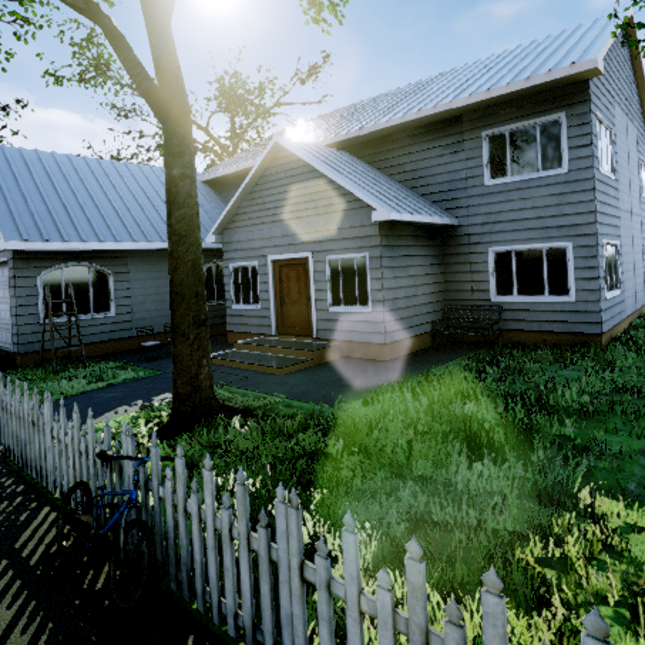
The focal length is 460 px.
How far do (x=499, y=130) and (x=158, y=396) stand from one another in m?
9.98

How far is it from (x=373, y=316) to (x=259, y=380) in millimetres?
2977

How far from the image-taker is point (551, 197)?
1033 centimetres

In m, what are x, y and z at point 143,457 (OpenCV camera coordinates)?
(-1.42, 1.05, 3.82)

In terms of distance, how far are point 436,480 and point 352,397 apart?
314 centimetres

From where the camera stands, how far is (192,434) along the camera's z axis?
6706 millimetres

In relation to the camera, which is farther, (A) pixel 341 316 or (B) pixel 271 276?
(B) pixel 271 276

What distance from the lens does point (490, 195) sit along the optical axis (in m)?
11.3

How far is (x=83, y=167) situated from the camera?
15425 millimetres

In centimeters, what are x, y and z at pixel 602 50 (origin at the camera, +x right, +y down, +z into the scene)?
(619, -600, 920)

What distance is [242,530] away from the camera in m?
3.08

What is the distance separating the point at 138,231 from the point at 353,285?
768 centimetres

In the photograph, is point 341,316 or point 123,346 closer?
point 341,316

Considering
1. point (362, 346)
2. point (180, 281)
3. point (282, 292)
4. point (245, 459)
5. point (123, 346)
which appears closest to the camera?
point (245, 459)

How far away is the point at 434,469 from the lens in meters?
4.87

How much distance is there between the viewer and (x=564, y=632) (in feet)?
9.29

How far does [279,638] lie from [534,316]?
9813mm

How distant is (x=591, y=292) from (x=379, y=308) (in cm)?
481

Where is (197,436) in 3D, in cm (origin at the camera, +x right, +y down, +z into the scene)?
(-175, 156, 672)

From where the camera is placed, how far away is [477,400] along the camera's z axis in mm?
7173

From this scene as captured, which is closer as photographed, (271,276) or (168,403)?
(168,403)

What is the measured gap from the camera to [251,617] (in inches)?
123

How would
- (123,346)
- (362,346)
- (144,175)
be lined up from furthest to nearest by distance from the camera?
(144,175), (123,346), (362,346)
